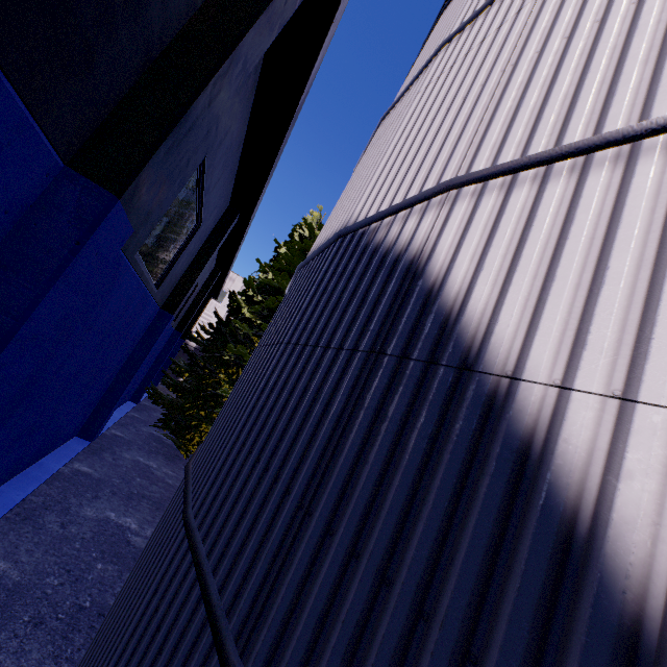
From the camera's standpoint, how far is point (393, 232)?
2707mm

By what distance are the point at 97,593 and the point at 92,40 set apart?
24.3ft

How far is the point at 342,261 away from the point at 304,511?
2206 millimetres

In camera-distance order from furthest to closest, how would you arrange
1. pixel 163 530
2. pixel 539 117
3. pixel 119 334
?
pixel 119 334 > pixel 163 530 > pixel 539 117

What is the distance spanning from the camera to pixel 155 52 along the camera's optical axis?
348 centimetres

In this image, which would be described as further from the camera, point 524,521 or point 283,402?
point 283,402

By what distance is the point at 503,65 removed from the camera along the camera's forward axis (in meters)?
2.74

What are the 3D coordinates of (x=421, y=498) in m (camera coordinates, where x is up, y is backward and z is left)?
(-0.71, -1.43, -0.38)

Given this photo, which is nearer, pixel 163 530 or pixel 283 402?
pixel 283 402

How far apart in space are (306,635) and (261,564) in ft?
1.60

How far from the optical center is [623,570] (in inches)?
37.4

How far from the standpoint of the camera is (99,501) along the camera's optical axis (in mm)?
8102

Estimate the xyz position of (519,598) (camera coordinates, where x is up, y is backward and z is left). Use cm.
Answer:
(-85, -107, -59)

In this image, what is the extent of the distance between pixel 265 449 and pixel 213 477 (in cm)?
82

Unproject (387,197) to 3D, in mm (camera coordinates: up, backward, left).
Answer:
(1303, -3195, -514)

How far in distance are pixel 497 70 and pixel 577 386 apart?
9.44ft

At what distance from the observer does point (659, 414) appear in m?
1.06

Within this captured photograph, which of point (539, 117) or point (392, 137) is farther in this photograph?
point (392, 137)

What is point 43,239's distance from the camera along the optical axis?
3062 millimetres

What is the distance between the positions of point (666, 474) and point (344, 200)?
4.48 m

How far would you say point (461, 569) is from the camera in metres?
1.21

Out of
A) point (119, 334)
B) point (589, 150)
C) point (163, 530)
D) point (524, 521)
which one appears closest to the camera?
point (524, 521)

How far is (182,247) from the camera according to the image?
408 inches
